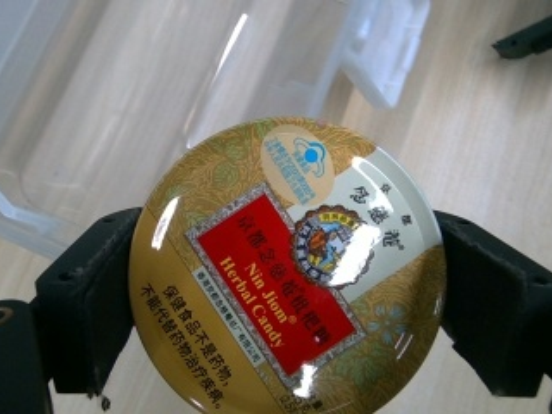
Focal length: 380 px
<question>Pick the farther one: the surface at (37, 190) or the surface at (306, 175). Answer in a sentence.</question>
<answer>That's the surface at (37, 190).</answer>
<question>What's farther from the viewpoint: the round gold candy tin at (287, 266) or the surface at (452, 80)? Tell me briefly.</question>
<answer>The surface at (452, 80), I'd say.</answer>
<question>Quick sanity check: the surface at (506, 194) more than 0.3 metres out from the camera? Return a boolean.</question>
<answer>false</answer>
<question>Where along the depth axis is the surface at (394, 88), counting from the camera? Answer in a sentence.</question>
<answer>The depth is 0.200 metres.</answer>
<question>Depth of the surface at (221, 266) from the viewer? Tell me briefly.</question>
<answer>Approximately 0.076 metres.</answer>
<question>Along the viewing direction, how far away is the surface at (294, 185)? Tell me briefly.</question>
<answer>About 0.079 metres.</answer>
